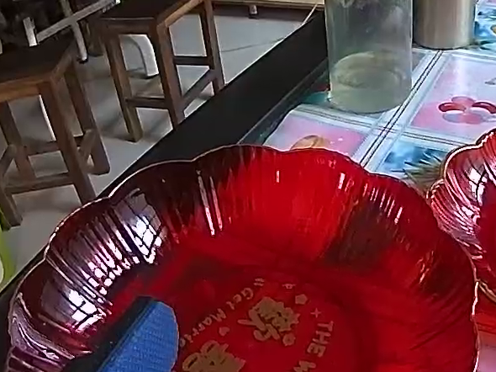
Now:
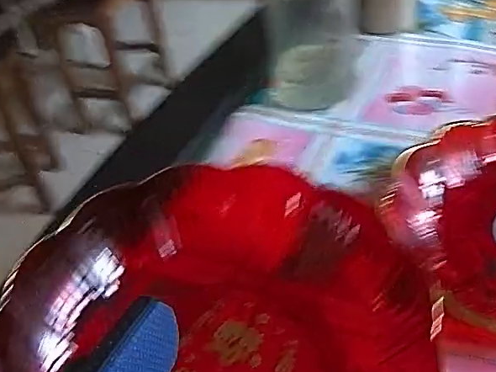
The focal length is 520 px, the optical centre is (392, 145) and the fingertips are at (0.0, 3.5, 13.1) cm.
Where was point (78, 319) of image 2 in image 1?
[112, 286]
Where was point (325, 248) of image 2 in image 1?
[370, 236]
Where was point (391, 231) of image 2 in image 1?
[436, 220]
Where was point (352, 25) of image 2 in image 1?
[408, 37]
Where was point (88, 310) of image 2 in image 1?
[124, 276]
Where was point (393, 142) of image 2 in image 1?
[443, 146]
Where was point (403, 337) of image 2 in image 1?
[436, 325]
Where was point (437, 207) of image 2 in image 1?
[482, 205]
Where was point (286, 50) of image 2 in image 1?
[342, 56]
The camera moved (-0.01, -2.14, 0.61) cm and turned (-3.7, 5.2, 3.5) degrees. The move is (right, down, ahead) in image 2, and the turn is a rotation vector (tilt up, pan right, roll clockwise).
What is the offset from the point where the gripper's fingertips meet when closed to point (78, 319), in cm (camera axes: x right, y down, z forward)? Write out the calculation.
Same point in image 1: (112, 286)
Lens distortion: too large to triangulate
Depth by eye ≈ 21.1 cm
Right of the camera ≈ -15.4 cm
Down from the camera ≈ 8.5 cm
Offset = (right, down, depth) - fingertips = (-15.4, 8.5, 21.1) - (0.0, 3.5, 13.1) = (-15.4, 5.0, 8.0) cm
Would the fingertips close on that exact spot? no
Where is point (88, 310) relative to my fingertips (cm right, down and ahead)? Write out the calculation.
Same point in image 1: (124, 276)
Lens distortion: too large to triangulate
Depth by eye ≈ 21.7 cm
Right of the camera ≈ -15.1 cm
Down from the camera ≈ 8.2 cm
Offset = (right, down, depth) - fingertips = (-15.1, 8.2, 21.7) - (0.0, 3.5, 13.1) = (-15.1, 4.7, 8.6) cm
Would the fingertips close on that exact spot? no
